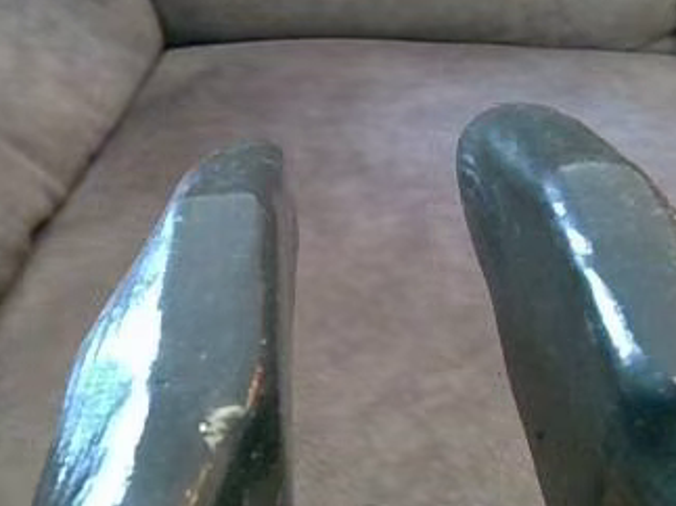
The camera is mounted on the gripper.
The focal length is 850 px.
the point at (x=352, y=145) to the seat cushion seen at (x=404, y=185) straight line: 6 cm
camera distance difference the seat cushion seen at (x=404, y=185) vs the point at (x=570, y=126): 40 cm
measured depth of the point at (x=461, y=339): 40 cm
the point at (x=49, y=153) z distance from camera: 48 cm
spatial distance the point at (x=174, y=306) to the point at (x=55, y=151): 45 cm
proximity winner the point at (x=174, y=306) vs the point at (x=55, y=151): the point at (x=174, y=306)
the point at (x=461, y=339) distance from the point at (x=74, y=55): 33 cm
